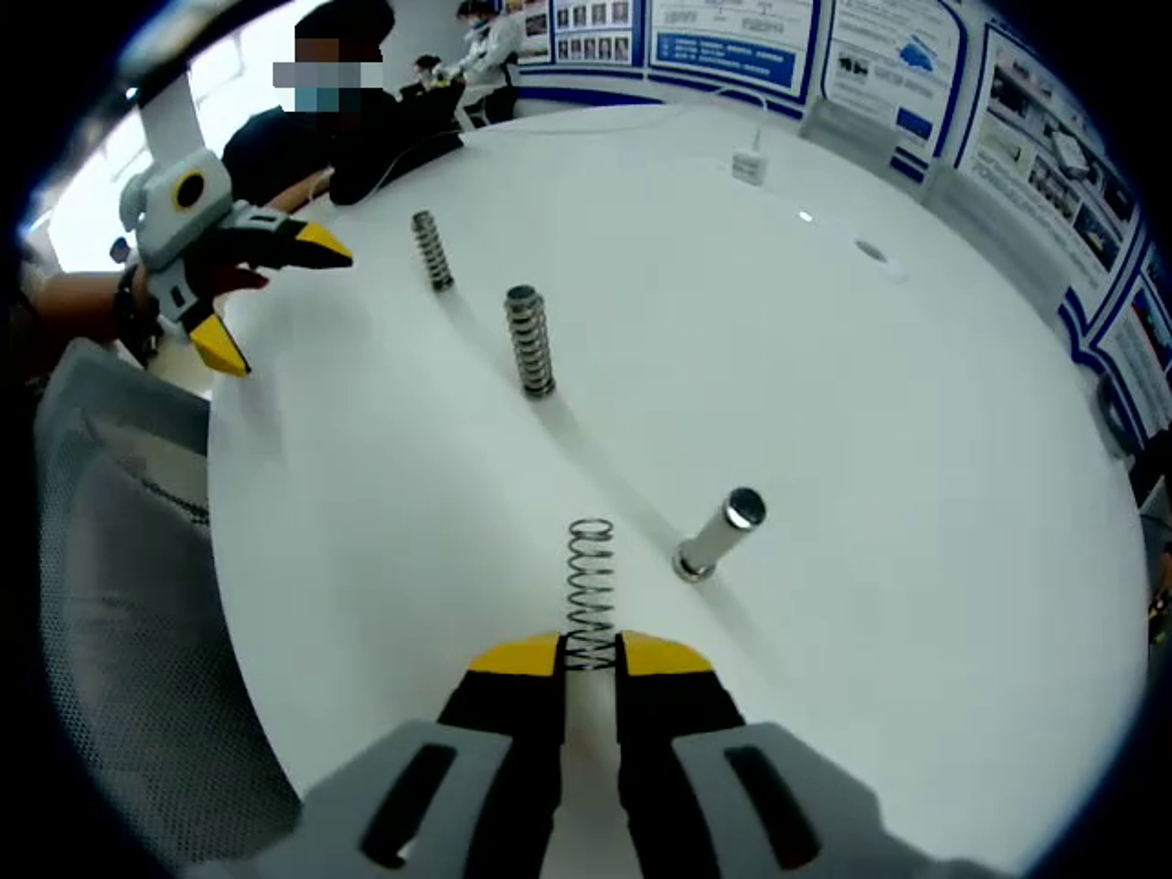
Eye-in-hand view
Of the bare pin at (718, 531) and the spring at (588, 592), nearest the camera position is the bare pin.
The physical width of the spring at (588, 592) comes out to 1.7 cm.
